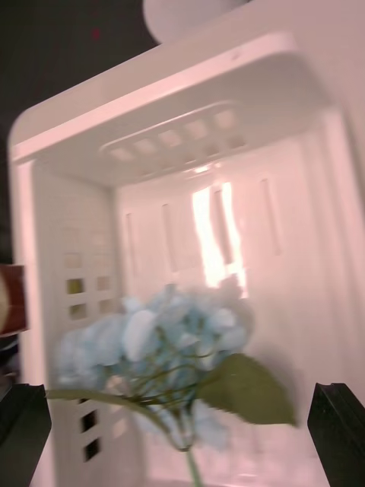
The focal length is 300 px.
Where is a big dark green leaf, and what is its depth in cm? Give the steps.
Location: (246, 388)
Edge pixels: (209, 373), (293, 408)
Apparent span = √((293 − 209)² + (408 − 373)²) = 91 px
Physical span ≈ 7.9 cm
Distance from the camera = focal length × physical span / apparent span = 300 × 7.9 / 91 = 26.0 cm
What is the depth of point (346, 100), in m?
0.276
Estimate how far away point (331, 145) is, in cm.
24.0
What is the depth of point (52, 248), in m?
0.276
